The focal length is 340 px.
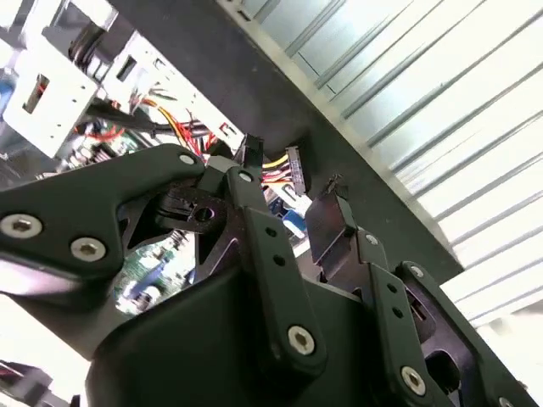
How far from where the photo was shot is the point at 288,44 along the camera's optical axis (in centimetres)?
30.5

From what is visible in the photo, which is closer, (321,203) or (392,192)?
(321,203)

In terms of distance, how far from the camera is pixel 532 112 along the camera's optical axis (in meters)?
0.307

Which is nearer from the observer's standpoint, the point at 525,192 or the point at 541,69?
the point at 541,69

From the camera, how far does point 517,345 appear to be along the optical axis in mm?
462

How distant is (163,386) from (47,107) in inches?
7.64

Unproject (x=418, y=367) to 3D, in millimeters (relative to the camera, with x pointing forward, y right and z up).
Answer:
(71, 32, -36)

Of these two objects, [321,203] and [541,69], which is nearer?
[321,203]

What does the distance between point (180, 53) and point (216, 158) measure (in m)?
0.068

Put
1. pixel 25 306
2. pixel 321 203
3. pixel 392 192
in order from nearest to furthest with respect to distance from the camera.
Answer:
pixel 25 306 < pixel 321 203 < pixel 392 192

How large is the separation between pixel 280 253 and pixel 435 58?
0.293 m

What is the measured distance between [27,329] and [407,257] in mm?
184

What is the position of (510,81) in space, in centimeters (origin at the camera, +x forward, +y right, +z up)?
(29.7, 21.5, 10.8)

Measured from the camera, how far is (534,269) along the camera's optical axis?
1.260 ft

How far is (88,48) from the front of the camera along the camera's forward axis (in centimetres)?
18.6

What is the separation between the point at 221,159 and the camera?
0.410 feet

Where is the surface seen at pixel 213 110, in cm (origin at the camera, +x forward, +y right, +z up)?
(17.1, -2.9, 4.7)

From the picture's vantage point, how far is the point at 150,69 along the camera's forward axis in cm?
16.6

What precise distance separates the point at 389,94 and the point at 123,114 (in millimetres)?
241

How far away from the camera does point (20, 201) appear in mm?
67

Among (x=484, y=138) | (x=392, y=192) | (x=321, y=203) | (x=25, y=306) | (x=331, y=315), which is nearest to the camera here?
(x=25, y=306)

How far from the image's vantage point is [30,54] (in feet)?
0.578

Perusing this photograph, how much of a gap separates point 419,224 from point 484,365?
0.107 meters
